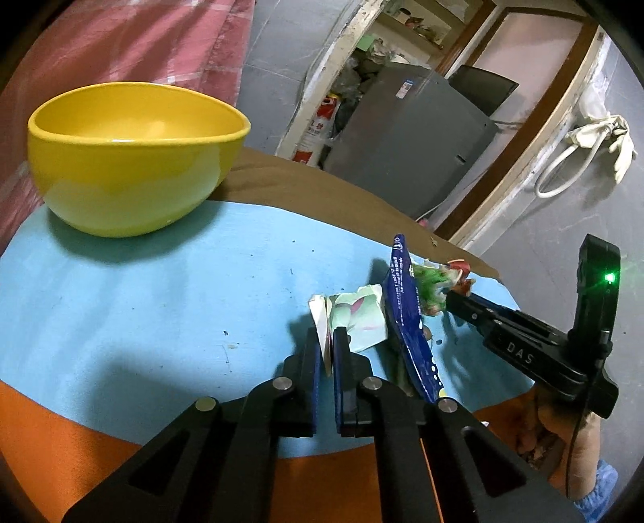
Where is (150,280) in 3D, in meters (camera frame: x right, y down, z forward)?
(-0.083, 0.005, 0.097)

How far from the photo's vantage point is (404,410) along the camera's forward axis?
6.2 cm

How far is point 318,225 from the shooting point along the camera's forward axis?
0.18m

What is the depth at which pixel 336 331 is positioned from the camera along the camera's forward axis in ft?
0.37

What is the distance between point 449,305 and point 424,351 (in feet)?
0.27

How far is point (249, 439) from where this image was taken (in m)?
0.05

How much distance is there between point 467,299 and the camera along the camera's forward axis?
0.17 metres

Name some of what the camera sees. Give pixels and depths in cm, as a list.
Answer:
- blue foil packet (407, 318): 13.4 cm
- blue mat (161, 290): 9.8 cm
- yellow bowl (129, 157): 5.8 cm

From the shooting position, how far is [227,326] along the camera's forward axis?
10.5 centimetres

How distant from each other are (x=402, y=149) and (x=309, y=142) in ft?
2.13

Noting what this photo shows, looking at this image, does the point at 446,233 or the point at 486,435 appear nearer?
the point at 486,435

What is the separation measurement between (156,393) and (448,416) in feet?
0.34

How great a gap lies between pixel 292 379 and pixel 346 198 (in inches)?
7.13

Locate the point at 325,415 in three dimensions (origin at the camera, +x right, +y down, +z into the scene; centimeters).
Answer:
(0.1, 6.5, 9.8)

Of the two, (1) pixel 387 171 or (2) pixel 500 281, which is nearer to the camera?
(2) pixel 500 281

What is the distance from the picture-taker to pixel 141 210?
0.08 metres

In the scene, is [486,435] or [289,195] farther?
[289,195]

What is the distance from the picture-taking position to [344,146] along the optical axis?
1197 mm
